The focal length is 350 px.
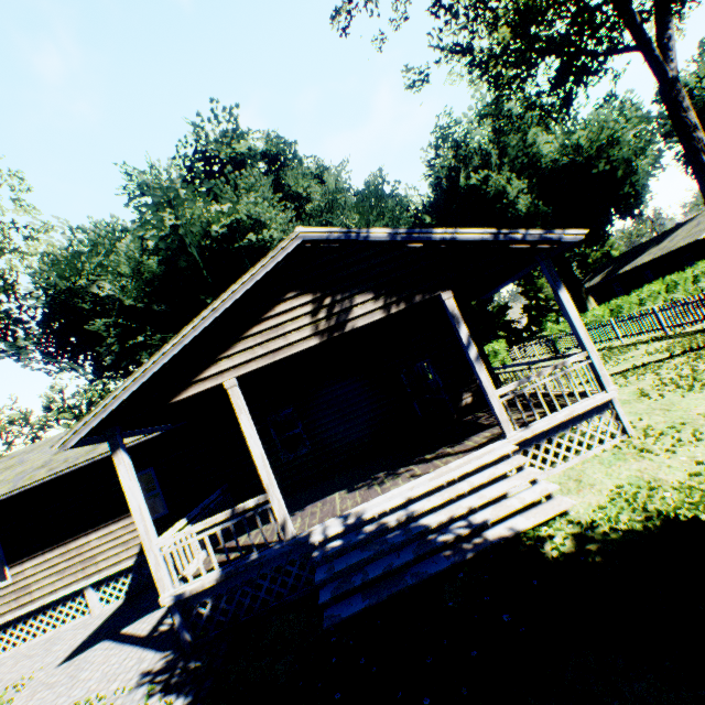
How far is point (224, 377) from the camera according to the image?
7270mm

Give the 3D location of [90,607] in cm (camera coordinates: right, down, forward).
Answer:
(-818, 797, 1102)

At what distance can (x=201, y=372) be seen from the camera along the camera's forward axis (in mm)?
7254

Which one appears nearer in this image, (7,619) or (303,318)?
(303,318)

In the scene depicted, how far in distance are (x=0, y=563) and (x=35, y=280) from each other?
14.1 m

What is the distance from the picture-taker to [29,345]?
2073 cm

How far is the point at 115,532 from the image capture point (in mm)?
11336

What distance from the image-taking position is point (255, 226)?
1967cm

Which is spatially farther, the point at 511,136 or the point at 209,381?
the point at 511,136

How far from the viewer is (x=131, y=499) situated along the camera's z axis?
22.5 feet

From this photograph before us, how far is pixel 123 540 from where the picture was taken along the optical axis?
37.1 feet

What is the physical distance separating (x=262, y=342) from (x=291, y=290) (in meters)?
1.27

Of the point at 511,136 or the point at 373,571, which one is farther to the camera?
the point at 511,136

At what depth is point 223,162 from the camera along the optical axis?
29516 mm

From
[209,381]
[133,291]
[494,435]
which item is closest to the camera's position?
[209,381]

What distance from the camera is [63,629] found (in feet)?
35.8

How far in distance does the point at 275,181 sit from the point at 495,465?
29.0 m

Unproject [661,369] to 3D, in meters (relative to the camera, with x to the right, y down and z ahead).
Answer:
(9.94, 0.55, 11.34)

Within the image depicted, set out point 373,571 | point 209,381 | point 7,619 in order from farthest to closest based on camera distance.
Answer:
point 7,619
point 209,381
point 373,571

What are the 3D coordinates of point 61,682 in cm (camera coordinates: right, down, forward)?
(-624, 707, 755)

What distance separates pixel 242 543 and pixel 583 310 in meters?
42.9

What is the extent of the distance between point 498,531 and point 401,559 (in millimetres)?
1692

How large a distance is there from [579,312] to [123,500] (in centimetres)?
4438
